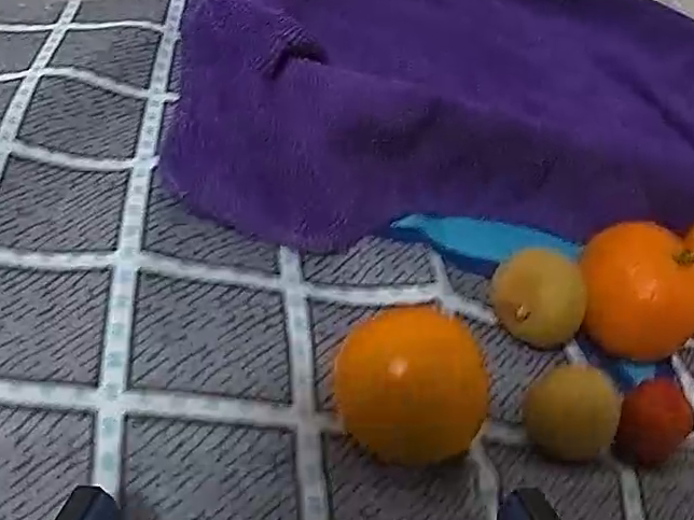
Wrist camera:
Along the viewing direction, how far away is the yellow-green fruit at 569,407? ~14.7 centimetres.
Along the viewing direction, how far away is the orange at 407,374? ~13.0 centimetres.
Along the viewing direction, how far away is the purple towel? ~17.3 centimetres.
